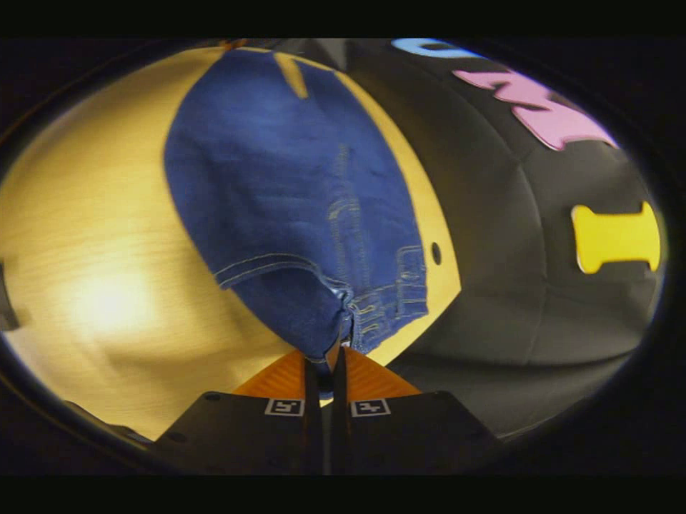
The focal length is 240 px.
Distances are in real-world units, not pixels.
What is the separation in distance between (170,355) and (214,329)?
40 millimetres

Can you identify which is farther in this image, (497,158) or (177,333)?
(497,158)

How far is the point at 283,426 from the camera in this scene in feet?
0.178

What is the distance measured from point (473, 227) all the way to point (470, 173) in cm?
13.5

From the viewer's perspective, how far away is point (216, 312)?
0.136 metres

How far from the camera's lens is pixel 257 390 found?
8.2cm

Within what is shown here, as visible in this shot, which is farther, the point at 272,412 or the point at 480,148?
the point at 480,148

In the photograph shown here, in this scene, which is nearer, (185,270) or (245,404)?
(245,404)

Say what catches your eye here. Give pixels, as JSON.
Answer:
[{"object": "waist", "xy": [365, 314]}]

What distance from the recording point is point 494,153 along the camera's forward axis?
327mm

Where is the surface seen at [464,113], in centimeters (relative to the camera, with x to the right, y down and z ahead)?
(25.5, -33.0, 32.7)

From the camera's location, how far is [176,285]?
0.119 metres

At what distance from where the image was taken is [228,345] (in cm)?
13.7

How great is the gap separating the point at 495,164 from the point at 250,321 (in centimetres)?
48.6

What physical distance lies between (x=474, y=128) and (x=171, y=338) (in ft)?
1.855

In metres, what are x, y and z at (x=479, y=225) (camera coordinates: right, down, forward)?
(0.299, -0.079, 0.429)

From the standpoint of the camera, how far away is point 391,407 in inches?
2.67

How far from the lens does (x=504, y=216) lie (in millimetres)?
371
